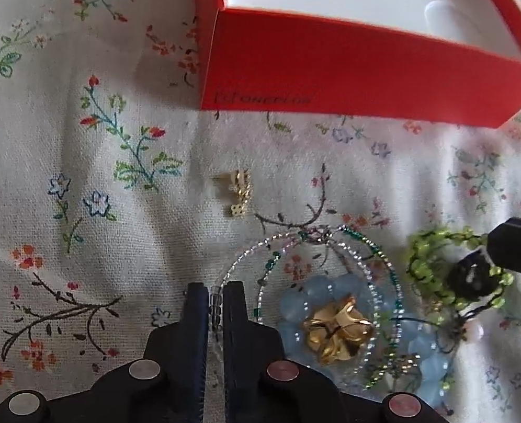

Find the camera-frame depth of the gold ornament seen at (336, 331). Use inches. It's roughly 5.5 in from the lens.
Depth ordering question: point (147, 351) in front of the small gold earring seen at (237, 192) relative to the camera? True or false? True.
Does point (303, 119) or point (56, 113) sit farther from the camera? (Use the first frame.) My answer is point (303, 119).
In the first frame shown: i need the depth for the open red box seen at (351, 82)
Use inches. Estimated at 5.9 in.
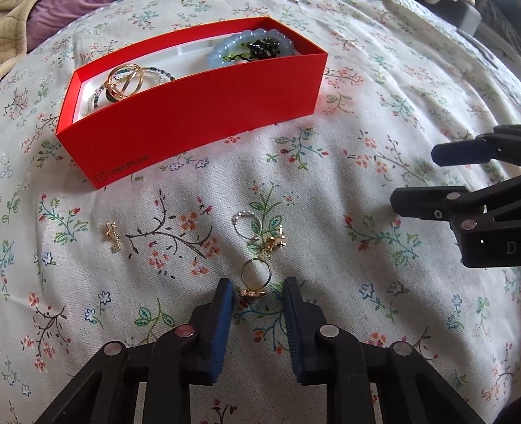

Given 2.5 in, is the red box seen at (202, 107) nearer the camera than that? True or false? False.
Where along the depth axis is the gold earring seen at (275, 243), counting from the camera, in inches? Its depth is about 5.2 in.
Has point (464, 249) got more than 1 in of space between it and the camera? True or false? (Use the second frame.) True.
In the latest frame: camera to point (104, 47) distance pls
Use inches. It's 8.1 in away.
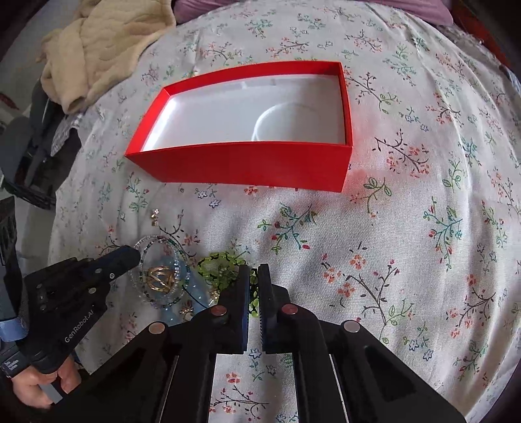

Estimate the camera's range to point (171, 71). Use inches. Point (171, 71) sits about 10.6 in away.
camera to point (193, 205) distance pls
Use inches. Somewhere near 6.8 in.
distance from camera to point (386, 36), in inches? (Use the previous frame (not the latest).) The camera is 10.7 in from point (386, 36).
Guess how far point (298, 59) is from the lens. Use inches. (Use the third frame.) 7.4 in from the camera.
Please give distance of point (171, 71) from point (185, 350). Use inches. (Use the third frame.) Close to 15.8 in.
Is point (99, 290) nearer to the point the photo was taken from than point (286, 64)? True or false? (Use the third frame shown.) True.
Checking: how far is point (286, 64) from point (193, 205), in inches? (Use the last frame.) 5.9 in or so.
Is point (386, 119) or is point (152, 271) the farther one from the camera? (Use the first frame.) Point (386, 119) is the more distant one.
